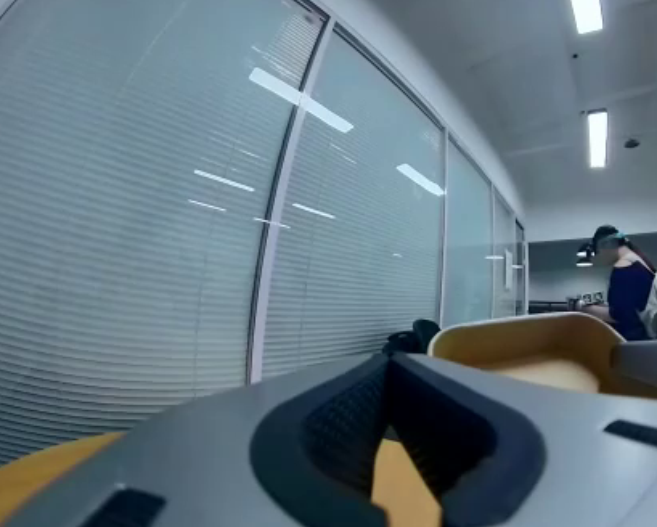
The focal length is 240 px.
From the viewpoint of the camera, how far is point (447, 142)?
4.434 feet

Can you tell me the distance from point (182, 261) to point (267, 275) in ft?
0.762

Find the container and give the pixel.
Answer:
[546,347]

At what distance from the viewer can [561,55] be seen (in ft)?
3.538

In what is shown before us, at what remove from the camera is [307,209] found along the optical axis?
0.814m

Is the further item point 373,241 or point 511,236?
point 511,236

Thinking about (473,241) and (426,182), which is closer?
(426,182)

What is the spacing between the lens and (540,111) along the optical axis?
1804 millimetres

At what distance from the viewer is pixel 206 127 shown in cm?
61.4

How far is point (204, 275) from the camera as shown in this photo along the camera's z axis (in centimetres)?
64.5

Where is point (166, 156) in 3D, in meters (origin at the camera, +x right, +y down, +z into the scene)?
(-0.432, -0.261, 0.566)

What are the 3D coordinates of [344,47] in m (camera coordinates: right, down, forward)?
(0.023, -0.975, 0.867)

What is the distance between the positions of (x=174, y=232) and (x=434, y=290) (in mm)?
1210

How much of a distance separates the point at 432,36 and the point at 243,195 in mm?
2005

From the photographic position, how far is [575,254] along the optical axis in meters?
2.899

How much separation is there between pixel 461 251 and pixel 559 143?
2794mm

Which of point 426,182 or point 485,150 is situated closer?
point 426,182

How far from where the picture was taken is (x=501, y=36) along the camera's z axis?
3.906ft
